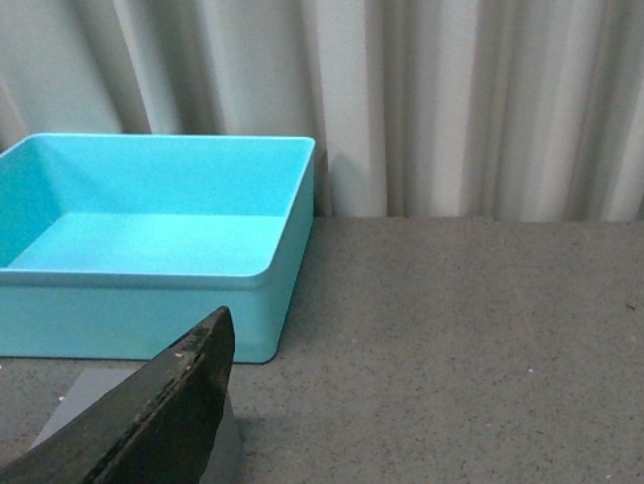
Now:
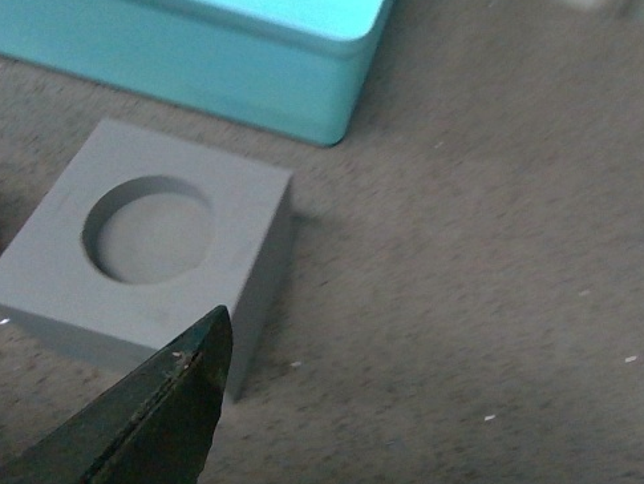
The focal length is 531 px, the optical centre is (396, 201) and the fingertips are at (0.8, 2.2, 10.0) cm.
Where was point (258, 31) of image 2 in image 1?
[192, 286]
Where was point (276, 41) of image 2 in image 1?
[208, 291]
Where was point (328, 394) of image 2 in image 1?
out of view
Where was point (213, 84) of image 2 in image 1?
[167, 335]
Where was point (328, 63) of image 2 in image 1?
[249, 295]
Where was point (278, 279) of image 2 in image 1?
[232, 475]
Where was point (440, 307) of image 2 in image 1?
[369, 466]
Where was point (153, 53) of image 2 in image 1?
[119, 323]
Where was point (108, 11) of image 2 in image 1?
[85, 298]
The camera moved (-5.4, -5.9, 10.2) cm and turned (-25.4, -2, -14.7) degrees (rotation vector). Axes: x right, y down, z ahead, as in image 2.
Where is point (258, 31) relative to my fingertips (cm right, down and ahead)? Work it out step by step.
Match in image 1: (192, 286)
Lens distortion: small
Corrected for the turn = (192, 286) rotated by (25.4, 2, 14.7) degrees = (219, -7)
Disparity in x = 219 − 258 = -39 px
Pixels from centre = 219 − 396 = -177 px
Depth = (focal length × move right − pixels from centre × move ahead) / disparity = (531 × (-5.4) − (-177) × 10.2) / (-39) = (-2867.4 − (-1805.4)) / (-39) = -1062 / (-39) = 27.2 cm
Right of the camera = (x − centre x) × depth / focal length = (258 − 396) × 27.2 / 531 = -7.1 cm
Down from the camera = (y − centre y) × depth / focal length = (31 − 201) × 27.2 / 531 = -8.7 cm
Offset = (right, down, depth) − fingertips = (-7.1, -8.7, 27.2) − (0.8, 2.2, 10.0) = (-7.9, -10.9, 17.2) cm
Would closing now pinch that exact spot? no
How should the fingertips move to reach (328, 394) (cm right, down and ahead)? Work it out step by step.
Match in image 1: out of view, so can't triangulate
Depth ≈ 26.5 cm
Right of the camera = (x − centre x) × depth / focal length = (328 − 396) × 26.5 / 531 = -3.4 cm
Down from the camera = (y − centre y) × depth / focal length = (394 − 201) × 26.5 / 531 = 9.6 cm
Offset = (right, down, depth) − fingertips = (-3.4, 9.6, 26.5) − (0.8, 2.2, 10.0) = (-4.2, 7.4, 16.5) cm
Would closing now pinch that exact spot? no
